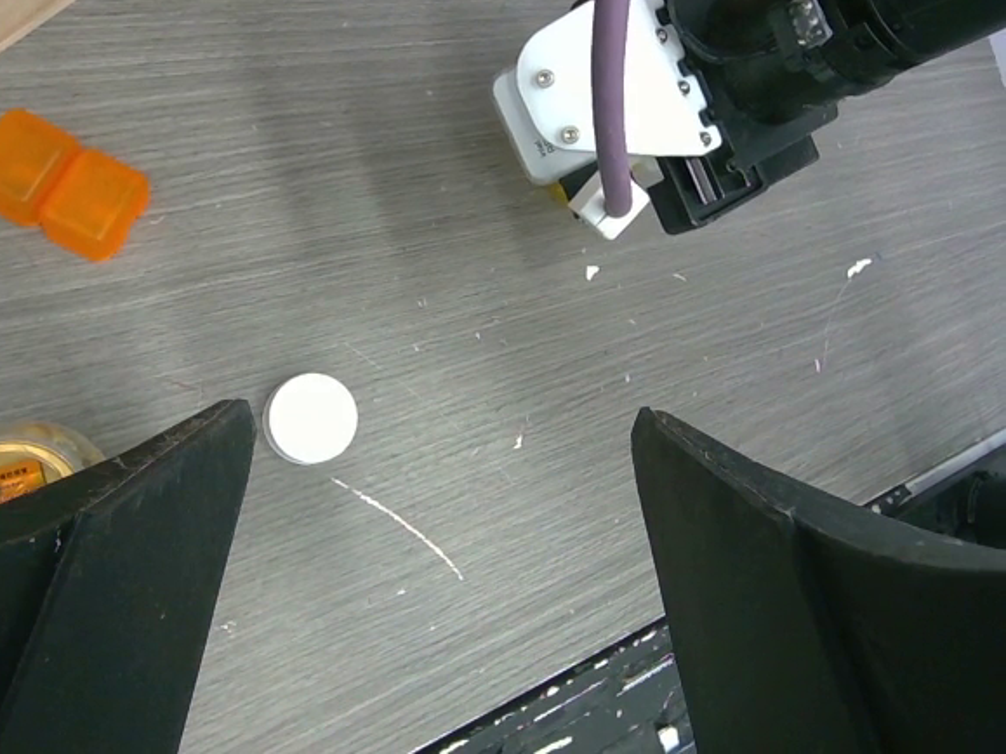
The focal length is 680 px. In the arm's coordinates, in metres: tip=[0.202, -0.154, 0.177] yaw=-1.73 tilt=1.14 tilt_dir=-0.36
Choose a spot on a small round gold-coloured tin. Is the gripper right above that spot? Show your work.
Small round gold-coloured tin: at (26, 457)
Where the gripper would land: (292, 450)
Gap right in the picture ~ -0.089 m
Gap up in the picture ~ -0.008 m
Picture right, in the arm's axes = (cos(yaw), sin(yaw)) = (cos(-1.73), sin(-1.73)) = (-0.159, -0.987)
Picture up, in the arm's axes = (-sin(yaw), cos(yaw)) = (0.987, -0.159)
Move = gap right * picture right + gap up * picture up = -0.089 * (-0.159, -0.987) + (-0.008) * (0.987, -0.159) = (0.006, 0.089) m
Goal = tip + move = (0.202, -0.154) + (0.006, 0.089) = (0.208, -0.065) m
Distance to move = sqrt(0.006**2 + 0.089**2) = 0.089 m
Lined up (within 0.02 m)? 0.089 >= 0.02, so no
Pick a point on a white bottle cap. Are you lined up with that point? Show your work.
White bottle cap: at (308, 419)
Where the gripper would land: (292, 450)
Gap right in the picture ~ 0.006 m
Gap up in the picture ~ 0.013 m
Picture right, in the arm's axes = (cos(yaw), sin(yaw)) = (cos(-1.73), sin(-1.73)) = (-0.159, -0.987)
Picture up, in the arm's axes = (-sin(yaw), cos(yaw)) = (0.987, -0.159)
Move = gap right * picture right + gap up * picture up = 0.006 * (-0.159, -0.987) + 0.013 * (0.987, -0.159) = (0.012, -0.008) m
Goal = tip + move = (0.202, -0.154) + (0.012, -0.008) = (0.214, -0.162) m
Distance to move = sqrt(0.012**2 + (-0.008)**2) = 0.014 m
Lined up (within 0.02 m)? 0.014 < 0.02, so yes
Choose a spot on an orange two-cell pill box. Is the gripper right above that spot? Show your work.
Orange two-cell pill box: at (30, 172)
Where the gripper would land: (292, 450)
Gap right in the picture ~ -0.108 m
Gap up in the picture ~ 0.098 m
Picture right, in the arm's axes = (cos(yaw), sin(yaw)) = (cos(-1.73), sin(-1.73)) = (-0.159, -0.987)
Picture up, in the arm's axes = (-sin(yaw), cos(yaw)) = (0.987, -0.159)
Move = gap right * picture right + gap up * picture up = -0.108 * (-0.159, -0.987) + 0.098 * (0.987, -0.159) = (0.114, 0.091) m
Goal = tip + move = (0.202, -0.154) + (0.114, 0.091) = (0.316, -0.063) m
Distance to move = sqrt(0.114**2 + 0.091**2) = 0.146 m
Lined up (within 0.02 m)? 0.146 >= 0.02, so no
